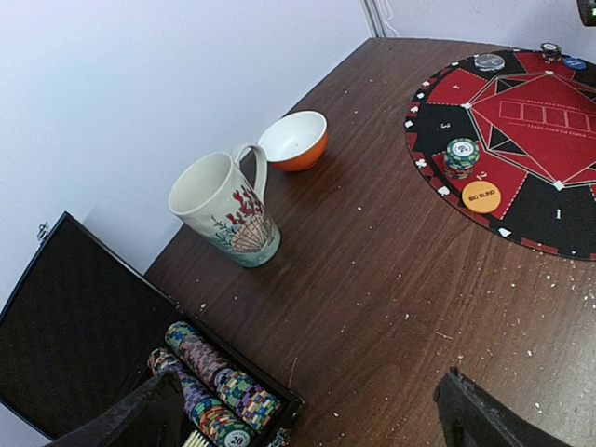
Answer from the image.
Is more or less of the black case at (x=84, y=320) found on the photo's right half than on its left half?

less

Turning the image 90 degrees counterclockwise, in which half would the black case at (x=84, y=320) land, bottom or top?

bottom

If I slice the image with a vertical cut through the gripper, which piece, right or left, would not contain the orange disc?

left

